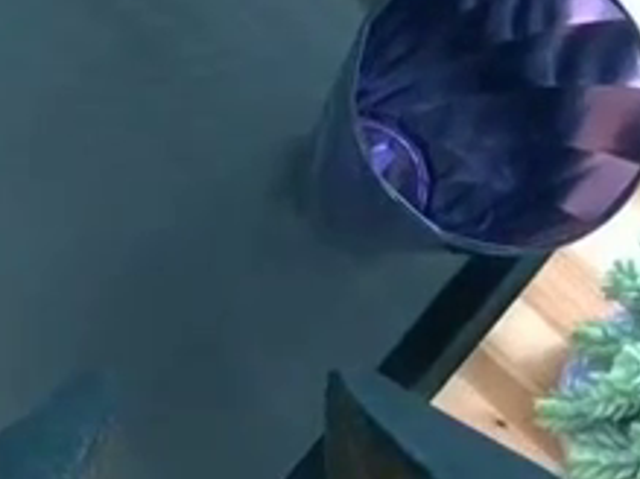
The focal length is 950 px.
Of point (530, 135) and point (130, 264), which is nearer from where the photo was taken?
point (530, 135)

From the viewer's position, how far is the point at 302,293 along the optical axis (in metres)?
0.43

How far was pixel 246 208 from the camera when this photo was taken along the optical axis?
426 mm

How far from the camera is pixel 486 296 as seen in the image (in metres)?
0.43

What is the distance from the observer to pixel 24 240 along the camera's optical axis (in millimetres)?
403

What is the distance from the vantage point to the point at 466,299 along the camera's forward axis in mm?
432

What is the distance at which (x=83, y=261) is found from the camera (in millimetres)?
408

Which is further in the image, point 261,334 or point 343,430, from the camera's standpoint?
point 261,334

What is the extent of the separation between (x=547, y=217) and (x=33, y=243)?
0.709ft

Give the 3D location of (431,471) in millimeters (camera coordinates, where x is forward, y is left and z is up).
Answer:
(81, -9, -19)

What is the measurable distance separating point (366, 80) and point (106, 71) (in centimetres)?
11.8

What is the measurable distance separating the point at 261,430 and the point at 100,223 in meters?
0.12

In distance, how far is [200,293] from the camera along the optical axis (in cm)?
41.8

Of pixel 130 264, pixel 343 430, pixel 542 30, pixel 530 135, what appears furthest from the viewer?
pixel 130 264

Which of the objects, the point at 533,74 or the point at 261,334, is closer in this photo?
the point at 533,74

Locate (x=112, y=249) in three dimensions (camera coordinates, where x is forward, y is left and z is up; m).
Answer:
(0.411, 0.092, -0.004)

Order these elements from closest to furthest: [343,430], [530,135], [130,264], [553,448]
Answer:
[343,430], [530,135], [130,264], [553,448]

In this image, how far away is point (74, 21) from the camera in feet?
1.37

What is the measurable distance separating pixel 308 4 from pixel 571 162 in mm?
170

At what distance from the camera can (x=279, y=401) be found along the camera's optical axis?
0.42 m

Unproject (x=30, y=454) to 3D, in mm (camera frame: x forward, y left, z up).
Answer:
(76, 24, -18)

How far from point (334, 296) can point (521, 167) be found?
4.31 inches

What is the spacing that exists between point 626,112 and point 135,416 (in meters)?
0.23
